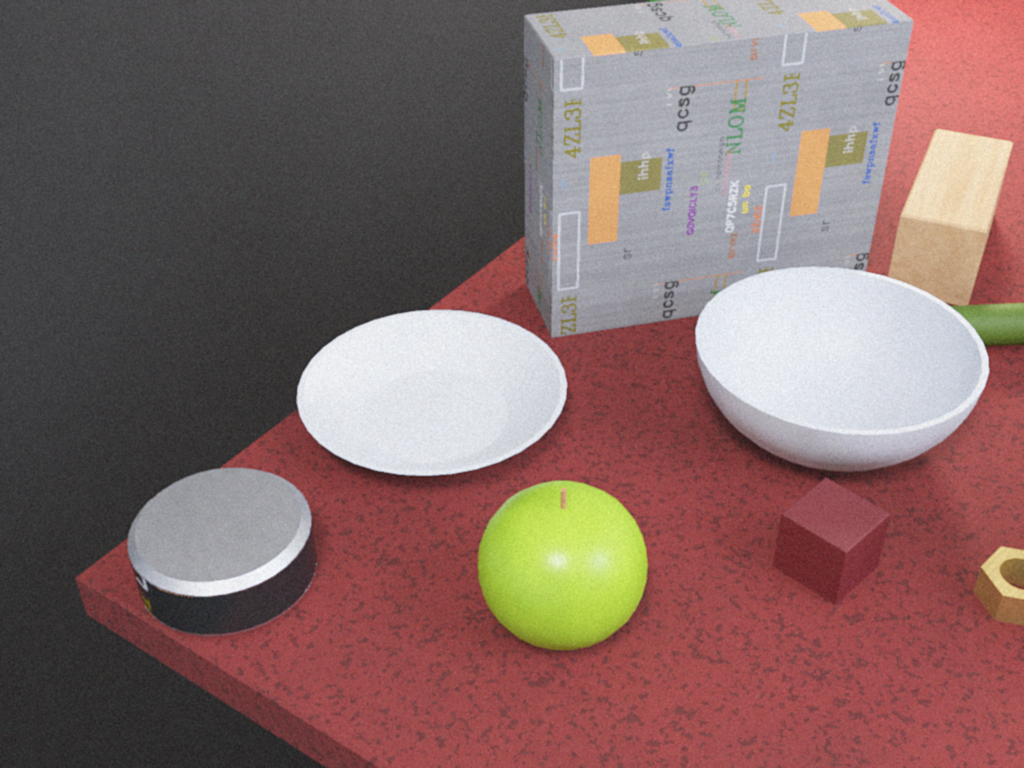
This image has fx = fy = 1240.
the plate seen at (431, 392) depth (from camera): 708 mm
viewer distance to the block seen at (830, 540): 566 mm
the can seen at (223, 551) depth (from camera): 566 mm
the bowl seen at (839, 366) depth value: 716 mm
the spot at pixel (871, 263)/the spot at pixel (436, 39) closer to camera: The spot at pixel (871, 263)
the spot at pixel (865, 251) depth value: 774 mm
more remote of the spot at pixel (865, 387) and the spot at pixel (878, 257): The spot at pixel (878, 257)
